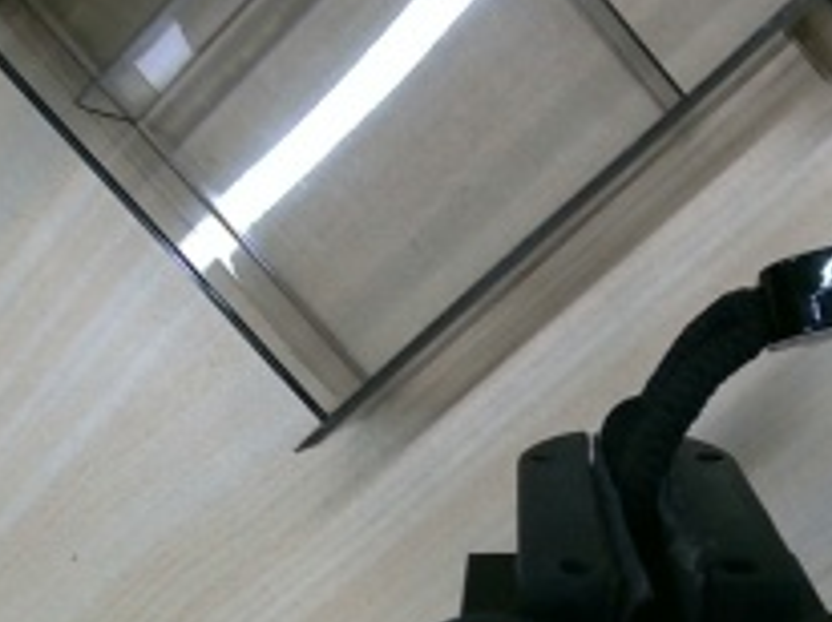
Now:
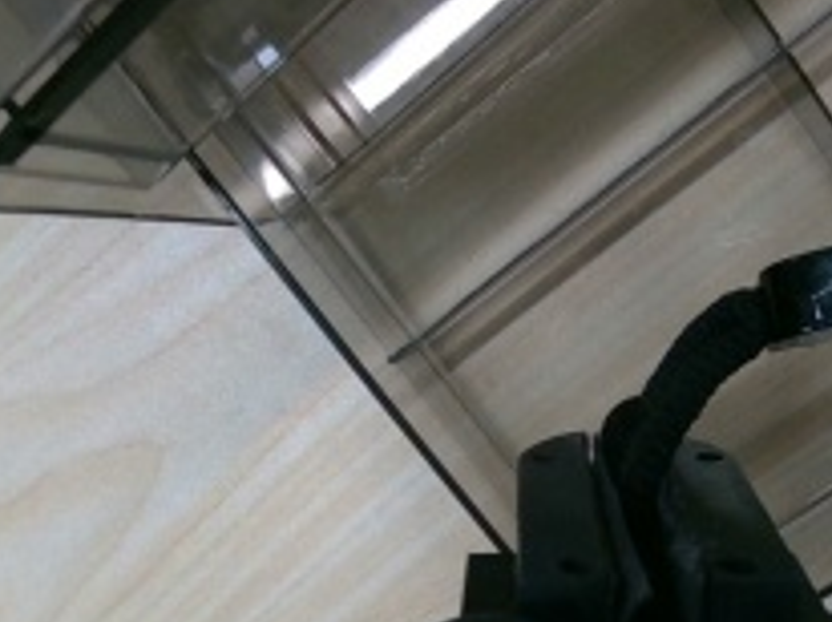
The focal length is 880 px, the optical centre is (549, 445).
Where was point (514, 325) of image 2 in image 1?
[230, 99]
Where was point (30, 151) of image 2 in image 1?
out of view
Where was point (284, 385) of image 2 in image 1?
[17, 187]
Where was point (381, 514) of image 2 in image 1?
[122, 311]
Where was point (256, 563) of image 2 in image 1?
[5, 378]
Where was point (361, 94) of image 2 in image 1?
out of view
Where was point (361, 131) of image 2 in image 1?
out of view
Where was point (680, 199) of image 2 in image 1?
out of view
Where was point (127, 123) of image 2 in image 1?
out of view
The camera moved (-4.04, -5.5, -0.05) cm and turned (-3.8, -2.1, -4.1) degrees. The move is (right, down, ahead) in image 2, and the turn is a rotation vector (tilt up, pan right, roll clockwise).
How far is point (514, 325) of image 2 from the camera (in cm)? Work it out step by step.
In image 1: (230, 99)
Lens distortion: small
With the camera's turn undone = (230, 99) rotated by (3.8, 2.1, 4.1) degrees = (285, 13)
Shift in y = 13 - 325 = -312 px
Pixels from centre = 13 - 445 = -432 px
Depth = (focal length * move down - pixels from centre * move ahead) / shift = (880 * (-5.5) - (-432) * (-0.05)) / (-312) = (-4840 - 21.6) / (-312) = -4861.6 / (-312) = 15.6 cm
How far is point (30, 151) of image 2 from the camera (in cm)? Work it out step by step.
In image 1: out of view, so can't triangulate
Depth by eye: about 9.1 cm
